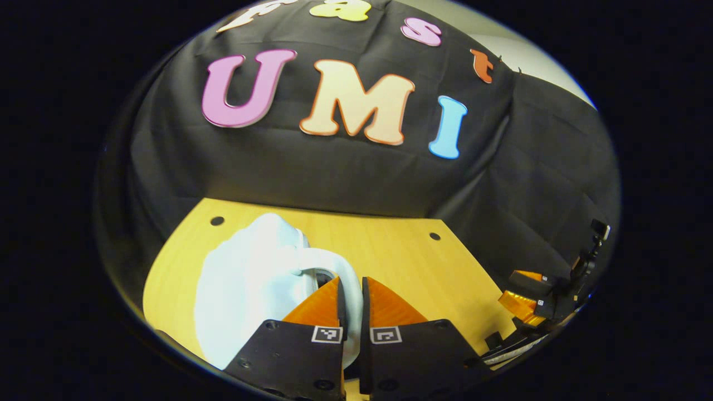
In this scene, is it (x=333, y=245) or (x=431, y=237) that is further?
(x=431, y=237)

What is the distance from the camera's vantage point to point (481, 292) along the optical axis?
16.43 inches

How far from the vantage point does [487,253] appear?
29.06 inches

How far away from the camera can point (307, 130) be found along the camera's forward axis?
461 millimetres

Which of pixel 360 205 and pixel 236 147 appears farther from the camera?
pixel 360 205

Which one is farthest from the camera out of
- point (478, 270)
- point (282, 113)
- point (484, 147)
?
point (484, 147)

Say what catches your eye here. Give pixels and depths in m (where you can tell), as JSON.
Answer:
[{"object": "suitcase", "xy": [250, 284]}, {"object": "pale wooden table", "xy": [401, 261], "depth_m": 0.505}]

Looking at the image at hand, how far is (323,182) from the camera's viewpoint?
57.3 centimetres

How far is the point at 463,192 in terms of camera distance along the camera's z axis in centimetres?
74.6

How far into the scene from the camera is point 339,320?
0.243 feet

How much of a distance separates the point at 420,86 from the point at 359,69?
0.732 ft

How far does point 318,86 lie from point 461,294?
0.808 m

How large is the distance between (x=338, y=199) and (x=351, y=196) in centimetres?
4.7

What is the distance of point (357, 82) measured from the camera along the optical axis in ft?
1.342

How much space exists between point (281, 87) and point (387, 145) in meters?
0.393

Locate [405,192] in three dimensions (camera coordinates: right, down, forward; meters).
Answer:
(0.193, -0.050, 0.672)

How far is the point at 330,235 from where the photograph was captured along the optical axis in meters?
0.543

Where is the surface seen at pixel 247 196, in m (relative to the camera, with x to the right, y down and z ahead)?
(-0.386, -0.030, 0.545)
